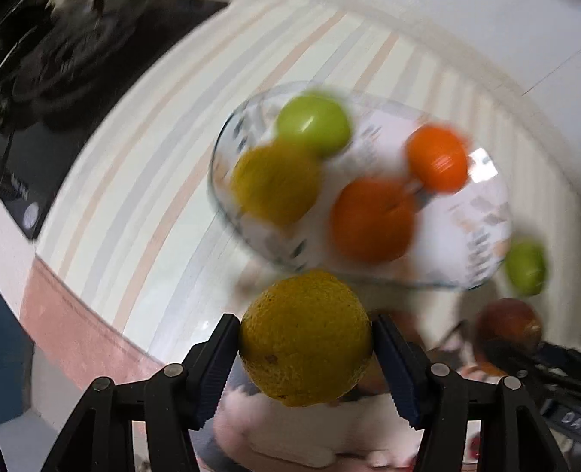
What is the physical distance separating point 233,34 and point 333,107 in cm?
20.2

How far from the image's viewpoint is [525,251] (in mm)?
182

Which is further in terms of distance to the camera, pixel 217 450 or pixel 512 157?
pixel 512 157

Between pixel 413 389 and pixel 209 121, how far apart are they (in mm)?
250

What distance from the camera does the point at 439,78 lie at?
0.878 ft

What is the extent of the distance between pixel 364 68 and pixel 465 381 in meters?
0.312

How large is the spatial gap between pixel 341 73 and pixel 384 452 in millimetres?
394

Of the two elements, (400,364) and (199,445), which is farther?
(199,445)

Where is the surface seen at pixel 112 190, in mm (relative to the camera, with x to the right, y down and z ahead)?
(-167, -44, 204)

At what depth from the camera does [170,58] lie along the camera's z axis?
239 millimetres

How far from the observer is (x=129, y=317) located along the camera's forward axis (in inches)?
7.26

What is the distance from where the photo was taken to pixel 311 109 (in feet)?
0.563

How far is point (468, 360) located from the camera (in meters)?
0.199

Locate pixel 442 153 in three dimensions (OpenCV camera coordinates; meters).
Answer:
(0.119, -0.067, 0.177)

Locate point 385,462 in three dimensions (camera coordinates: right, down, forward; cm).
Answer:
(9.0, 21.9, 17.2)

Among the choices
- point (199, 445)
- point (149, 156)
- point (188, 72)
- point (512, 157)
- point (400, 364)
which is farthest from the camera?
point (512, 157)

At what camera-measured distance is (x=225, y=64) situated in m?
0.240

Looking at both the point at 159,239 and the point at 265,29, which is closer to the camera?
the point at 159,239

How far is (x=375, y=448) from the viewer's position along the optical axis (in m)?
0.176

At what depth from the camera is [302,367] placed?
8.7 centimetres

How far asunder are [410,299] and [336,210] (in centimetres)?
10.9

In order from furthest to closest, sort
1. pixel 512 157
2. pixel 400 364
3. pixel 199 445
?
pixel 512 157 → pixel 199 445 → pixel 400 364

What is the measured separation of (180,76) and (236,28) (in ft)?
0.340
